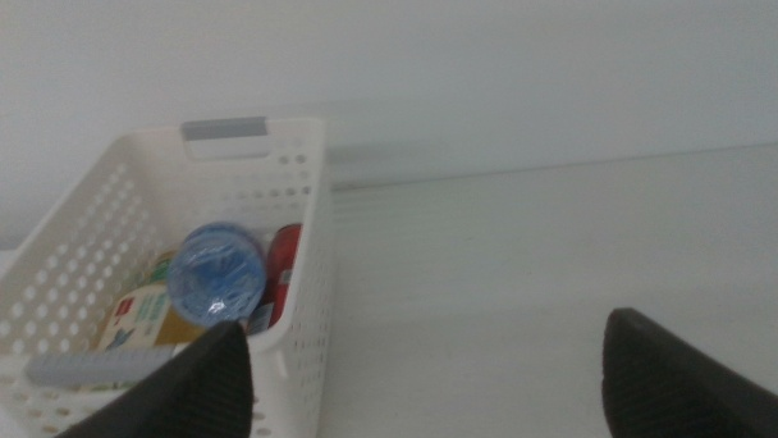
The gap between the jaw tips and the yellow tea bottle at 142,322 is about 35.7 centimetres.
